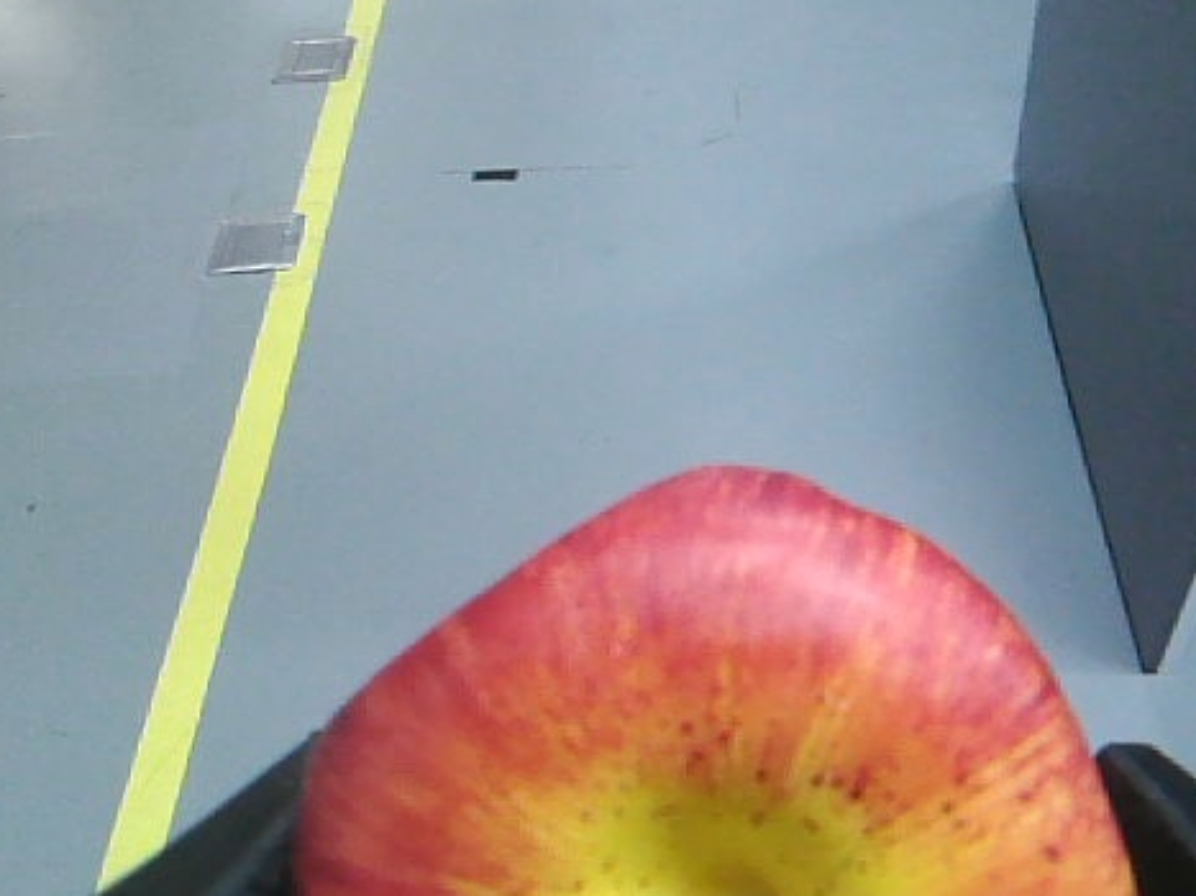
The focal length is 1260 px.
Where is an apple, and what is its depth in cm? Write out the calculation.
Pixel: (710, 853)
Edges: (303, 817), (1112, 817)
Size in pixels = 1112 - 303 = 809 px
Physical size ≈ 6.8 cm
Distance from the camera = focal length · physical size / size in pixels = 1260 · 6.8 / 809 = 10.6 cm
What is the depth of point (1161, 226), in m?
1.138
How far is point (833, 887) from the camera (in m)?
0.103
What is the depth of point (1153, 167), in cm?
115.1
